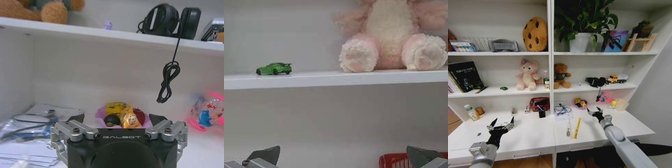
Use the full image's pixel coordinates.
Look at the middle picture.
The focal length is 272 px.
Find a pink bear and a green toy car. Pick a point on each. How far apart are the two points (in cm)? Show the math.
Pink bear: pixel (392, 13), depth ≈ 55.4 cm
Green toy car: pixel (274, 68), depth ≈ 53.7 cm
Difference in the image plane ≈ 26.3 cm
Depth difference = 55.4 − 53.7 = 1.7 cm
Distance = √(difference in the image plane² + depth difference²) = √(26.3² + 1.7²) = 26.4 cm
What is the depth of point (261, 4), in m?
0.69
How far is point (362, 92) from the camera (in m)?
0.70
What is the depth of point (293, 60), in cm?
70.8
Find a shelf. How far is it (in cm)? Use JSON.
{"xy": [315, 80], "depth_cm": 47.1}
